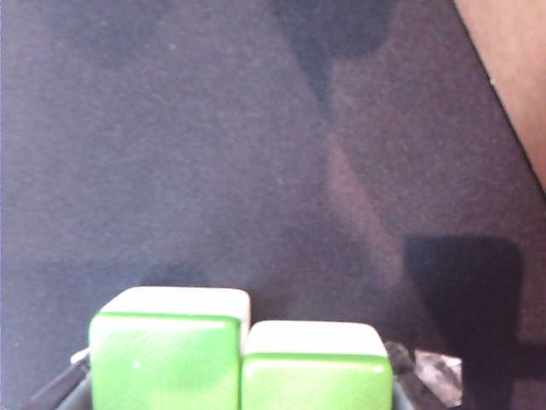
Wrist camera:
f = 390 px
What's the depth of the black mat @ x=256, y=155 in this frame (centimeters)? 9.9 cm
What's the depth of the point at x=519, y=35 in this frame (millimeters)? 91 mm
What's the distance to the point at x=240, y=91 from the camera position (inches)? 3.8 in
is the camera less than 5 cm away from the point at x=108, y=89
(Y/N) N
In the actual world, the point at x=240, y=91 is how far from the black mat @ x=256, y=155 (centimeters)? 1.6 cm
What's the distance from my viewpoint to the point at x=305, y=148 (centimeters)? 9.8 cm
